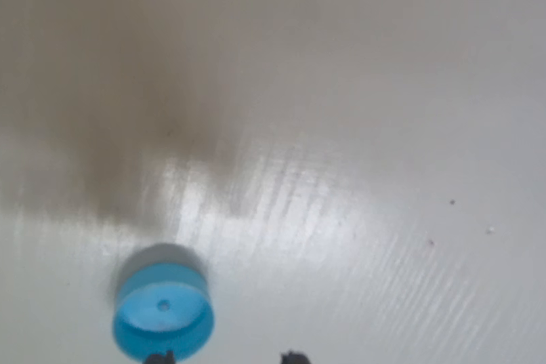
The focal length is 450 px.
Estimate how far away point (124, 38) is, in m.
0.093
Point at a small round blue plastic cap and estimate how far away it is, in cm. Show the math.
Location: (164, 320)
Opposite edges: (116, 311), (212, 311)
Size in pixels = 212 - 116 = 96 px
Real size: about 2.5 cm
Depth = focal length * real size / size in pixels = 450 * 2.5 / 96 = 11.7 cm
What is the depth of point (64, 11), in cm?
9.0
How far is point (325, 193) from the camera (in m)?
0.116
